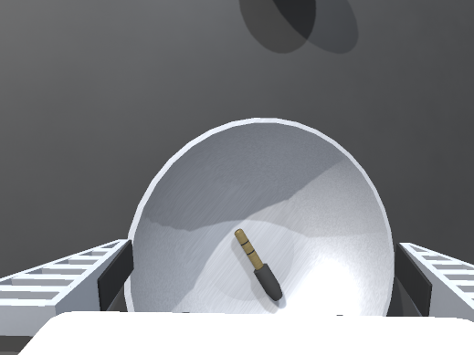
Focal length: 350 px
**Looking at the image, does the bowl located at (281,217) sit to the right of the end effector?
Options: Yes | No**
Yes

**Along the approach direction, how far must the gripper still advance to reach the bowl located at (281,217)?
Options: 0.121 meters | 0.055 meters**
0.121 meters

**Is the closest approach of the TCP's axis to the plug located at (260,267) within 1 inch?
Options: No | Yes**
No

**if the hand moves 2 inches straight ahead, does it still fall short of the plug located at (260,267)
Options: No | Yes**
Yes

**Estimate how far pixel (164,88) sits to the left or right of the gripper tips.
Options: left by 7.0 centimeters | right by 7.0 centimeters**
left by 7.0 centimeters

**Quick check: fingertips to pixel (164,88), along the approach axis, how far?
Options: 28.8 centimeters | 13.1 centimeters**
13.1 centimeters

